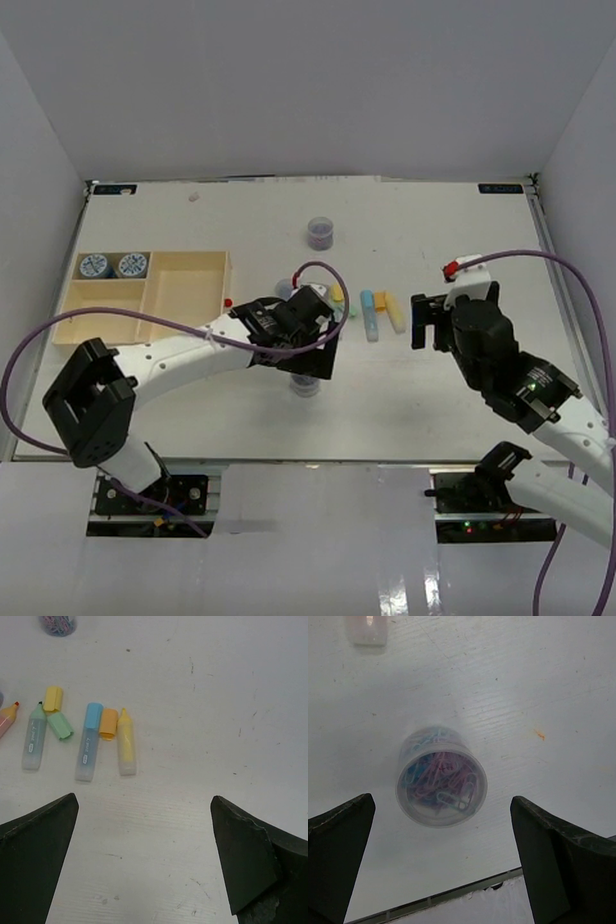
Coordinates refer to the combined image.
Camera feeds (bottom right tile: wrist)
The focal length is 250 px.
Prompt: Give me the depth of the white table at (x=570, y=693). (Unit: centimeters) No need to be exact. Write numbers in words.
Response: twenty-one centimetres

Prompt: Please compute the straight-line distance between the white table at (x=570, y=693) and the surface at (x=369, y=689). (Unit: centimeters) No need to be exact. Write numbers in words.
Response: sixteen centimetres

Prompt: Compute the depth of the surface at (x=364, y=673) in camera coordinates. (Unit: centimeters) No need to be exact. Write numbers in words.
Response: seventeen centimetres

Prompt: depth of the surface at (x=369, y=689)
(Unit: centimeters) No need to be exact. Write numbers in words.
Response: eighteen centimetres

